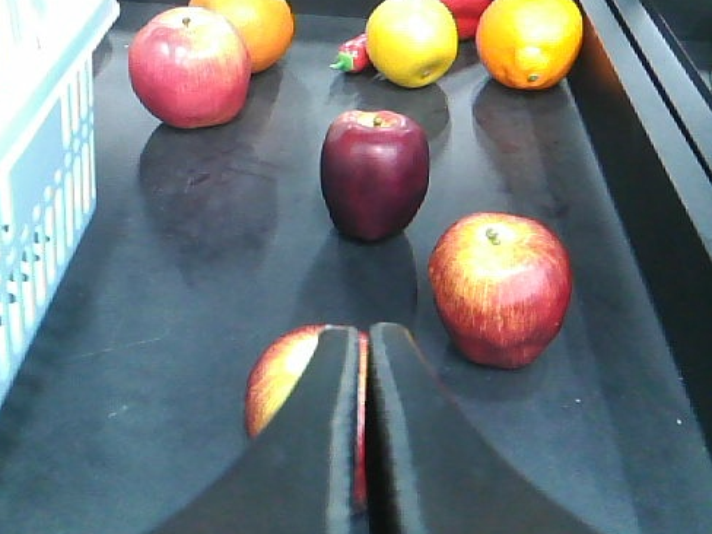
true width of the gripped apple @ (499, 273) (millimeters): 71
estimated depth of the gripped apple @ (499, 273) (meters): 0.36
